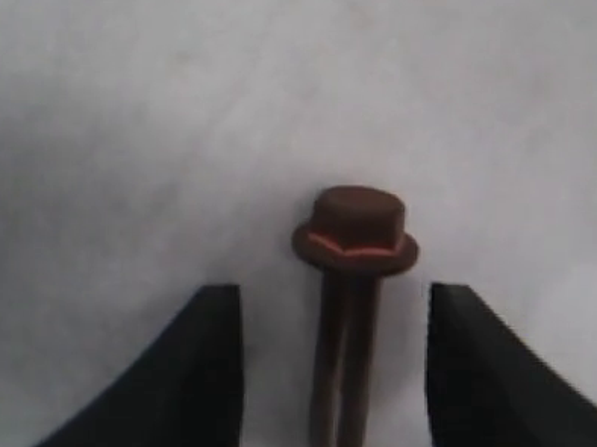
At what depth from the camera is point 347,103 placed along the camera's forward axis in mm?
134

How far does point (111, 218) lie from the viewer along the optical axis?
4.89 inches

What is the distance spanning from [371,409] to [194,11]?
3.25 inches

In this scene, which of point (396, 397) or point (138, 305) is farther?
point (396, 397)

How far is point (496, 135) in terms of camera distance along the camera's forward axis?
0.147 m

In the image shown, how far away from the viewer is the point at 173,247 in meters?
0.129

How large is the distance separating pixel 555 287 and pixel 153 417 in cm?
10.7

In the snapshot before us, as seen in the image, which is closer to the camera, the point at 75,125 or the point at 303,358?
the point at 75,125

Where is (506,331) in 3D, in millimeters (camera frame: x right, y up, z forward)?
(27, -14, 100)

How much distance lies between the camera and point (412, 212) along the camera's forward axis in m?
0.144

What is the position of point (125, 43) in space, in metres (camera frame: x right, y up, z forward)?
(-0.027, 0.028, 0.117)

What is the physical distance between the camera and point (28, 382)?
0.127 m

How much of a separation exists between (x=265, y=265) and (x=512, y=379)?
0.190 feet

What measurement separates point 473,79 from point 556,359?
67 millimetres

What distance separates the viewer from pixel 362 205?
0.119 m

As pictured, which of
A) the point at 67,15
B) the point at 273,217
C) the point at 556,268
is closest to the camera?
the point at 67,15

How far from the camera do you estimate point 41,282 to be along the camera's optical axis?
0.400ft

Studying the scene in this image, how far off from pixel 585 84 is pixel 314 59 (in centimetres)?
6.1

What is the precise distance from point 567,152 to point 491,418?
0.085 metres

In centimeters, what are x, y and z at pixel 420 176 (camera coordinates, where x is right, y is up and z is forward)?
(2.3, 0.9, 14.3)

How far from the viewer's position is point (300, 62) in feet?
0.420

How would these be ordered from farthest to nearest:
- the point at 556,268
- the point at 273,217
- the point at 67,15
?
1. the point at 556,268
2. the point at 273,217
3. the point at 67,15
